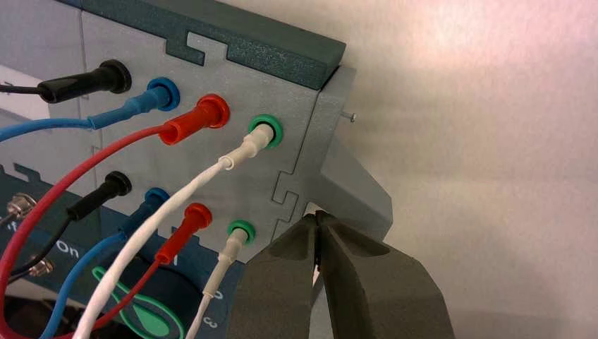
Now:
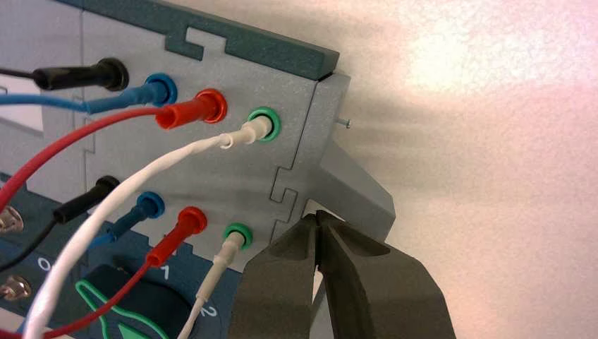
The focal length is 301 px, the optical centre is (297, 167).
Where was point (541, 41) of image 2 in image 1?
out of view
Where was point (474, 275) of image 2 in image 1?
[486, 87]
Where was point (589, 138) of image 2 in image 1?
out of view
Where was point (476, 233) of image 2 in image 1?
[483, 22]
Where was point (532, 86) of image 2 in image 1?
out of view
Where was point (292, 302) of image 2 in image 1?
on the gripper
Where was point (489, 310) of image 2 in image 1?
[507, 135]
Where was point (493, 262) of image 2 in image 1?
[509, 62]
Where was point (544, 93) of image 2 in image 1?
out of view
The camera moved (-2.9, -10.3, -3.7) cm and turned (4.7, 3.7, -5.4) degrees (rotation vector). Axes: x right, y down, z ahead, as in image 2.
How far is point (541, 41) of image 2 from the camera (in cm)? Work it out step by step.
Match in image 1: out of view, so can't triangulate
Depth by eye ≈ 16.5 cm
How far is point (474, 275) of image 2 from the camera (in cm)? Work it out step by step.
Match in image 1: (486, 87)
Lens distortion: small
Without the rotation = (486, 87) rotated by (-4.7, -3.7, 5.4) degrees = (462, 132)
Shift in y = 132 − 275 = -143 px
Pixels from centre = 132 − 167 = -35 px
Depth = (focal length × move down − pixels from centre × move ahead) / shift = (301 × (-10.3) − (-35) × (-3.7)) / (-143) = (-3100.3 − 129.5) / (-143) = -3229.8 / (-143) = 22.6 cm
